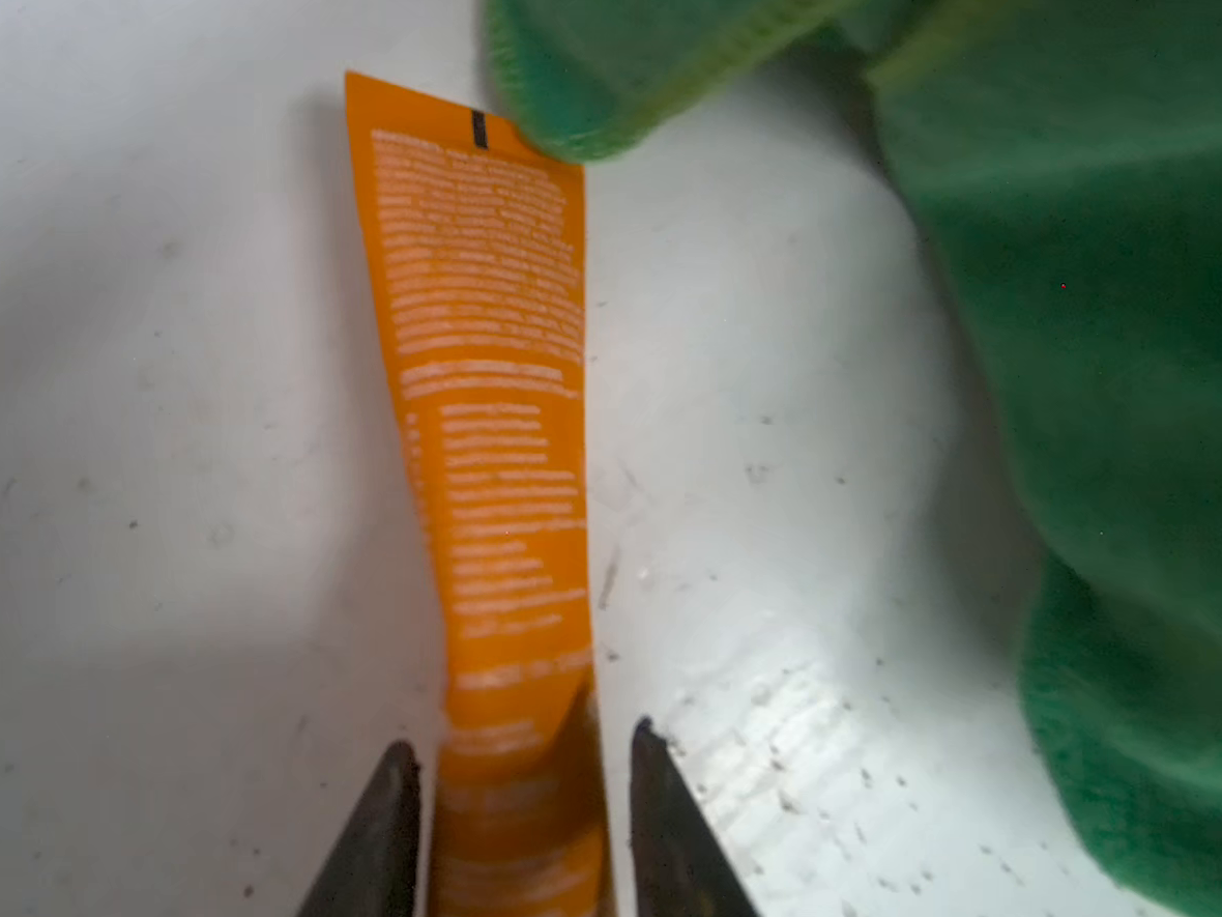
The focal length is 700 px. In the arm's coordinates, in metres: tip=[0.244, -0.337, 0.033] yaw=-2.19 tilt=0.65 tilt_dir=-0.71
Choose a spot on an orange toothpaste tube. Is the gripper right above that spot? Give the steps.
Orange toothpaste tube: at (494, 406)
Spot straight below the gripper: (515, 765)
Error right in the picture ≈ -0.002 m
Error up in the picture ≈ 0.046 m
Picture right, in the arm's axes = (cos(yaw), sin(yaw)) = (cos(-2.19), sin(-2.19)) = (-0.580, -0.814)
Picture up, in the arm's axes = (-sin(yaw), cos(yaw)) = (0.814, -0.580)
Move = error right × picture right + error up × picture up = -0.002 × (-0.580, -0.814) + 0.046 × (0.814, -0.580) = (0.039, -0.025) m
New position = tip + move = (0.244, -0.337) + (0.039, -0.025) = (0.283, -0.362) m
Length of the move = √(0.039² + (-0.025)²) = 0.046 m
Lined up (within 0.02 m)? 0.046 ≥ 0.02, so no
